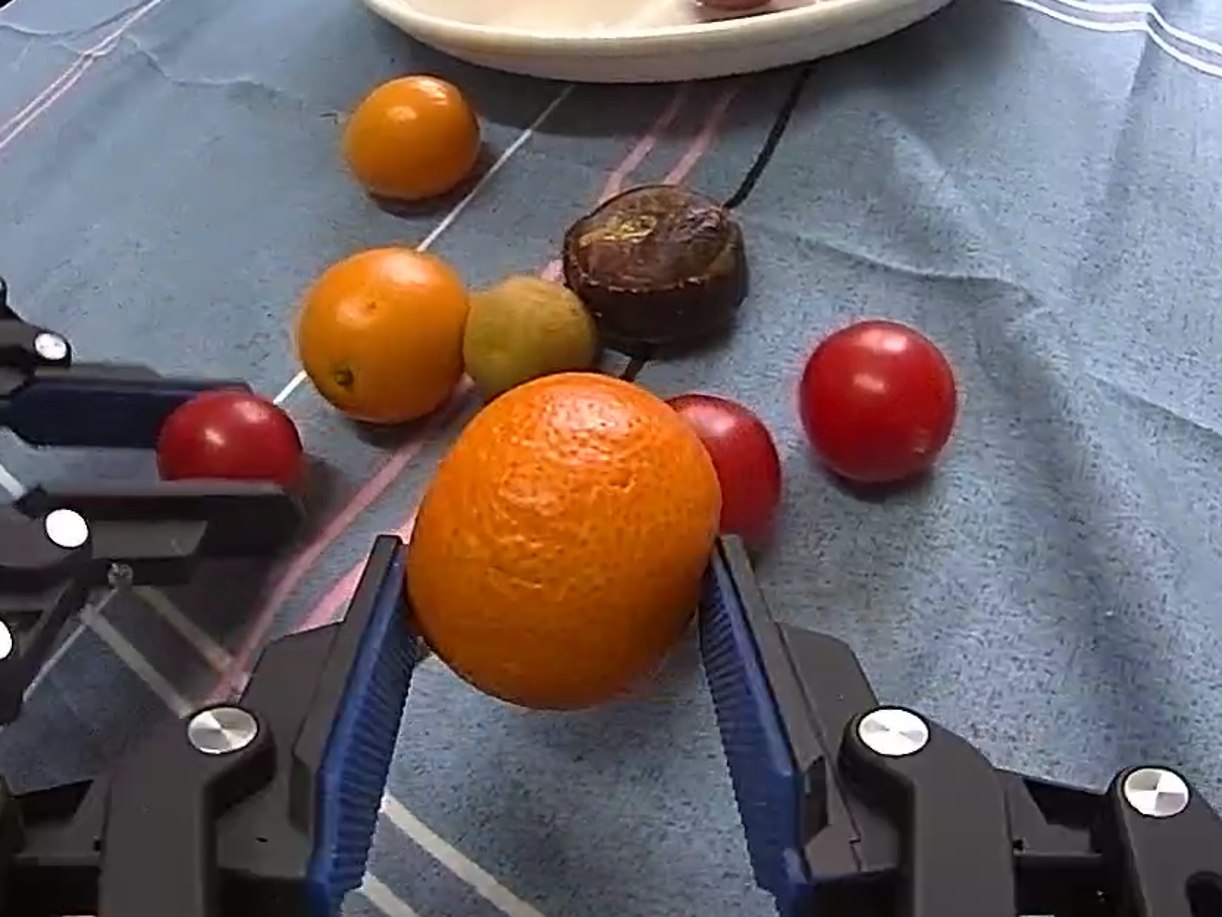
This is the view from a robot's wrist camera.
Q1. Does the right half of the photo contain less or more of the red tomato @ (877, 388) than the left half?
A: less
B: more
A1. B

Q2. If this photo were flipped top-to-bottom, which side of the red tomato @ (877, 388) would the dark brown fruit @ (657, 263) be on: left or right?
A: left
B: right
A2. A

